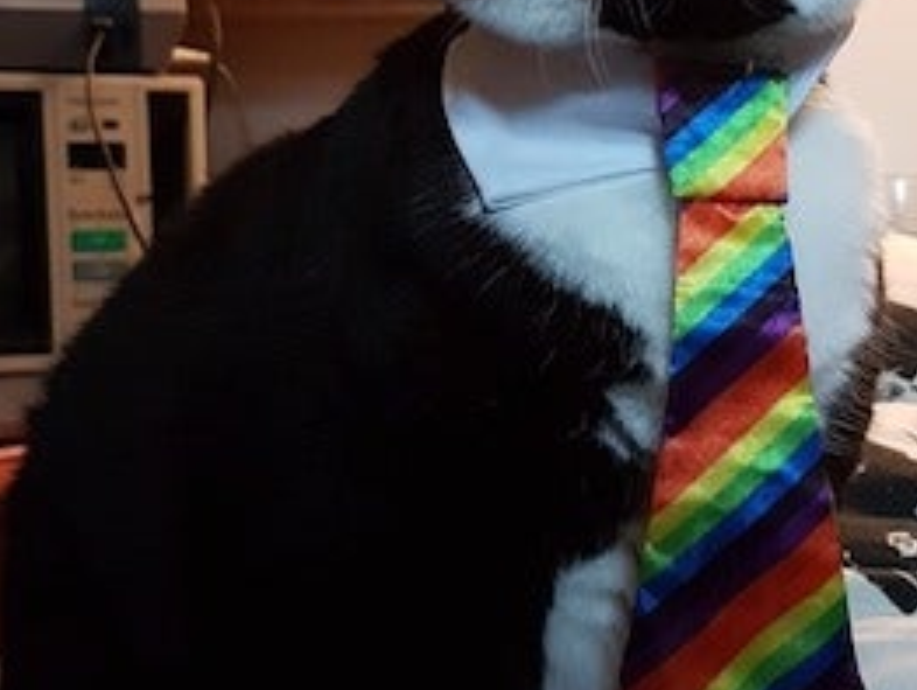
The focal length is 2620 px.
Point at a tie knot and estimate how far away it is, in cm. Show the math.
Position in the image: (726, 134)
Endpoints: (666, 64), (782, 201)
Size in the image = √((782 - 666)² + (201 - 64)²) = 180 px
Actual size ≈ 4.2 cm
Depth = focal length × actual size / size in the image = 2620 × 4.2 / 180 = 61.1 cm
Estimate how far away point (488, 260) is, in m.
0.618
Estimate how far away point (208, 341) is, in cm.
65.5
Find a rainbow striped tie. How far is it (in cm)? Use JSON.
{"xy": [736, 467], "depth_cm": 61.7}
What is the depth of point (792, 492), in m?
0.625
